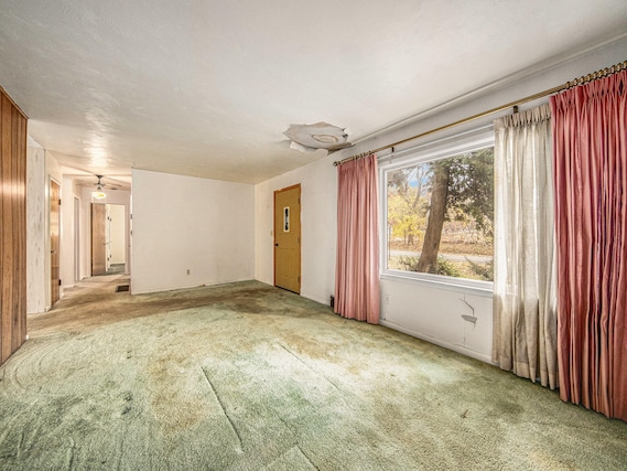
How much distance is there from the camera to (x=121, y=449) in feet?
4.38

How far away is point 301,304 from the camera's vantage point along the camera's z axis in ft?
13.7

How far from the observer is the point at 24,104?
2.40m

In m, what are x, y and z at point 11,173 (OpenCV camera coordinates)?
(-2.78, -0.57, 2.31)

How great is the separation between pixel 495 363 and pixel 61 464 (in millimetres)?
2998

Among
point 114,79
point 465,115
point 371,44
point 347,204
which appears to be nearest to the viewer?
point 371,44

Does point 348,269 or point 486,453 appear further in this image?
point 348,269

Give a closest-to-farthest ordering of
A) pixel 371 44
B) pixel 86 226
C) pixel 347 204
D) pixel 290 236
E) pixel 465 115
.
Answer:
1. pixel 371 44
2. pixel 465 115
3. pixel 347 204
4. pixel 290 236
5. pixel 86 226

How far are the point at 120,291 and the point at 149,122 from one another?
375 centimetres

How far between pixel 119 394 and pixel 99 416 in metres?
0.23

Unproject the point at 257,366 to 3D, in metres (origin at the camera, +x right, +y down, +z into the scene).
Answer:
(-0.49, 1.14, 2.23)

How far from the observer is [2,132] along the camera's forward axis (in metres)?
2.17

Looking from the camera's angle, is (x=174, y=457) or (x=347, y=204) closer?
(x=174, y=457)

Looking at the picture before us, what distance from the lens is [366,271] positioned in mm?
3330

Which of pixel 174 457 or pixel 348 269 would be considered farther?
pixel 348 269

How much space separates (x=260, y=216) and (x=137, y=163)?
2.66 meters

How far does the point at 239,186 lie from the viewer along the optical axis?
6142 mm

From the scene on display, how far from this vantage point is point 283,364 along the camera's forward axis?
89.8 inches

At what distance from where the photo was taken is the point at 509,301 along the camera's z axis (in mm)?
2149

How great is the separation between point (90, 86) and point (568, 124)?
12.0 ft

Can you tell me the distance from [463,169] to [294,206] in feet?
9.84

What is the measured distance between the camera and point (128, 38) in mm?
1607

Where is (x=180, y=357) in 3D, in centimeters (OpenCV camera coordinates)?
(-123, 113, 236)
